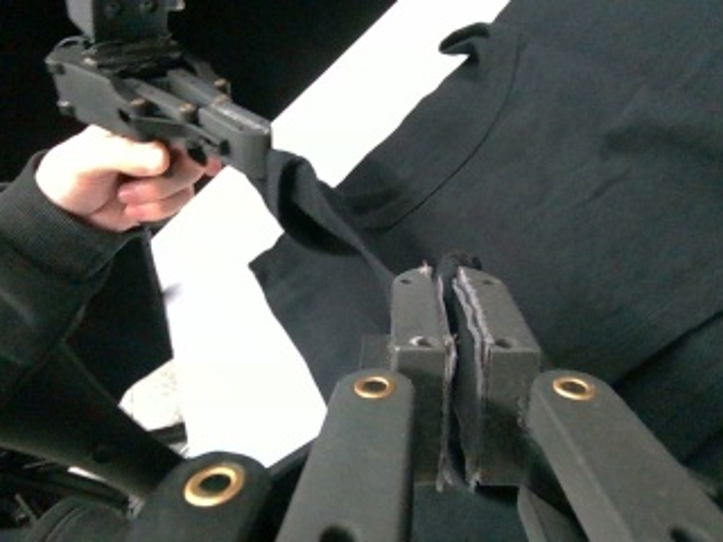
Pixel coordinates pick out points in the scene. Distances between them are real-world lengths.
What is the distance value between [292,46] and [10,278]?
0.408 meters

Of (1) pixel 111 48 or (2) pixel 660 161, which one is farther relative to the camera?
(1) pixel 111 48

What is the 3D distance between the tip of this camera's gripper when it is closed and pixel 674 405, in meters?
0.092

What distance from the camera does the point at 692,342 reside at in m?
0.150

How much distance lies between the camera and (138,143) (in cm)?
26.6

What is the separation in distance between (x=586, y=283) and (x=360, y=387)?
0.468 ft

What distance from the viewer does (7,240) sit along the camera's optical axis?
33.2 centimetres

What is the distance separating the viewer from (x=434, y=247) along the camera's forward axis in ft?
0.825

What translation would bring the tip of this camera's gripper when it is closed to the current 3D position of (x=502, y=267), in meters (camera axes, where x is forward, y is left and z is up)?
(0.104, -0.047, 0.008)

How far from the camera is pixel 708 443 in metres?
0.133

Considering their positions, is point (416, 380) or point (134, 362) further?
point (134, 362)

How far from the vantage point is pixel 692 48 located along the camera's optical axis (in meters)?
0.224

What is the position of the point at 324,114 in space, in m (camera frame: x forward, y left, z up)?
(0.460, 0.034, 0.146)

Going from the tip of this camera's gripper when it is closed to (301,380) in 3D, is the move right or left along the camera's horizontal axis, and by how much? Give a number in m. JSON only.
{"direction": "left", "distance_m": 0.048}

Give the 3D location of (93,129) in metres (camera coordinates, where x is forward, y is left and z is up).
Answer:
(0.290, 0.152, 0.081)

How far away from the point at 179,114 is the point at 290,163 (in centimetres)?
6.3

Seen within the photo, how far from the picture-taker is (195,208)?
1.679 ft

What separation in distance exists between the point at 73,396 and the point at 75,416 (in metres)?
0.020

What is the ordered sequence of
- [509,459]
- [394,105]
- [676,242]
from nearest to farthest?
[509,459] < [676,242] < [394,105]

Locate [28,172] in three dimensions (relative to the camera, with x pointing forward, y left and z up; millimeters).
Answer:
(325, 211, 63)

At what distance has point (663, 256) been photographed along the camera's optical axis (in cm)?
17.3

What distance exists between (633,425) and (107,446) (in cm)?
53.0

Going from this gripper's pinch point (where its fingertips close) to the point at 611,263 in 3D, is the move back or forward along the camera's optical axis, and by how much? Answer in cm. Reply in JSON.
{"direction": "forward", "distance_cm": 7.3}

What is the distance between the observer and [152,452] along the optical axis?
1.703 feet

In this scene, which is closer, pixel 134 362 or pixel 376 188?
pixel 376 188

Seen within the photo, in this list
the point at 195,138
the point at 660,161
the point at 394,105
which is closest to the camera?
the point at 660,161

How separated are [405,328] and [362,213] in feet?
0.743
